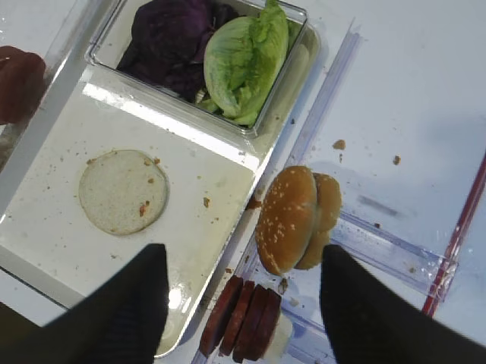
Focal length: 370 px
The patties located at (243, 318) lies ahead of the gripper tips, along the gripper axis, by fourteen centimetres.
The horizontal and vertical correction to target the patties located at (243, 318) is zero centimetres left and fifteen centimetres down.
